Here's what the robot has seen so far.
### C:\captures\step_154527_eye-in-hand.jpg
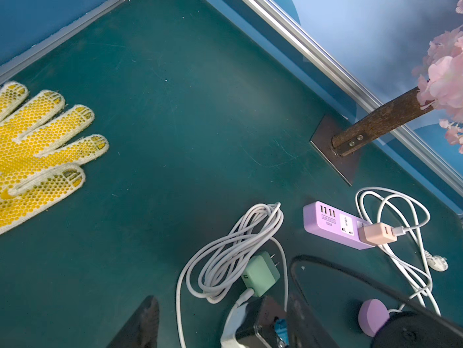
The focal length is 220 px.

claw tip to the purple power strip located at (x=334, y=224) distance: 0.360 meters
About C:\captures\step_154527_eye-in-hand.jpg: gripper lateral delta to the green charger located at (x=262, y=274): right by 0.053 meters
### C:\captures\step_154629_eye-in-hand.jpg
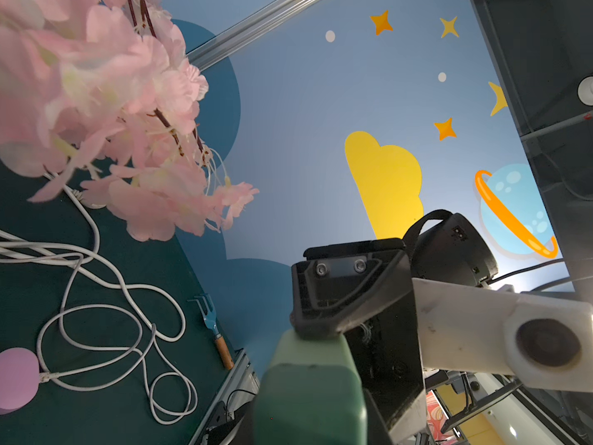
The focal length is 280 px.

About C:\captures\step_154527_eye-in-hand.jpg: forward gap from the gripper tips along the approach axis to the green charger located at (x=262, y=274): 0.143 meters
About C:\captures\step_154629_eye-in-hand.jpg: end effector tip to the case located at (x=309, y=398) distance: 0.020 meters
